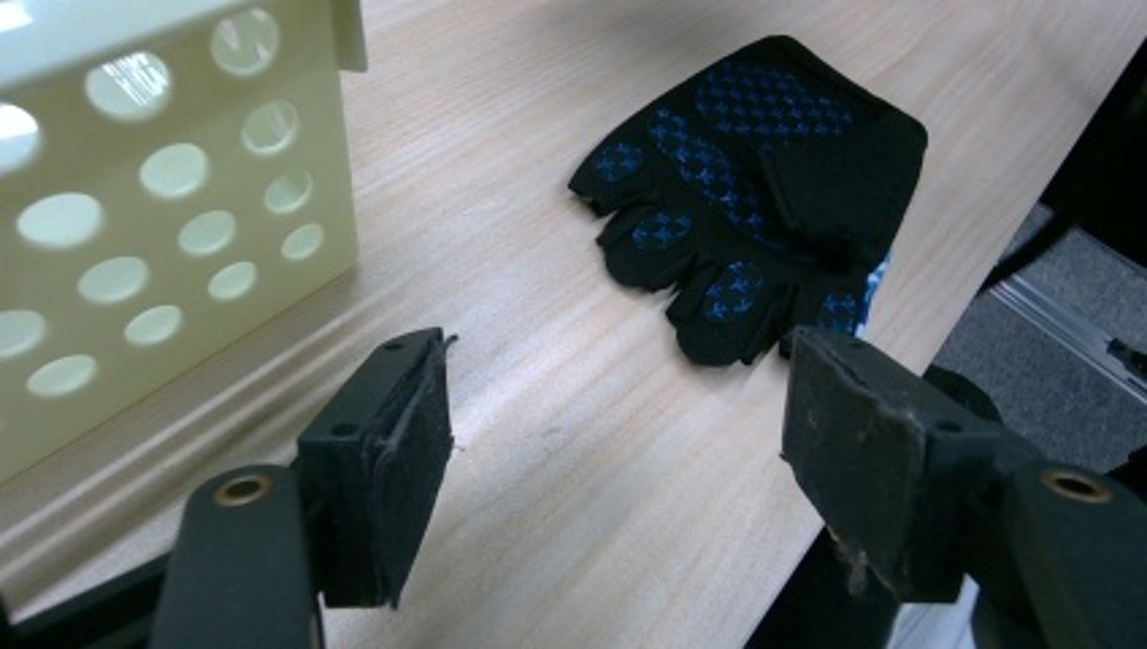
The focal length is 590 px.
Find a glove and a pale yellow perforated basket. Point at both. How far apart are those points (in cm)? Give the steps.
Glove: pixel (753, 174), depth ~ 17.9 cm
Pale yellow perforated basket: pixel (177, 209), depth ~ 8.9 cm
Difference in the image plane ~ 11.9 cm
Depth difference = 17.9 - 8.9 = 9.0 cm
Distance = sqrt(difference in the image plane**2 + depth difference**2) = sqrt(11.9**2 + 9.0**2) = 14.9 cm
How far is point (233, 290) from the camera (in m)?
0.11
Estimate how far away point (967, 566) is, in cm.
6.6
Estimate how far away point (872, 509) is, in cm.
7.4
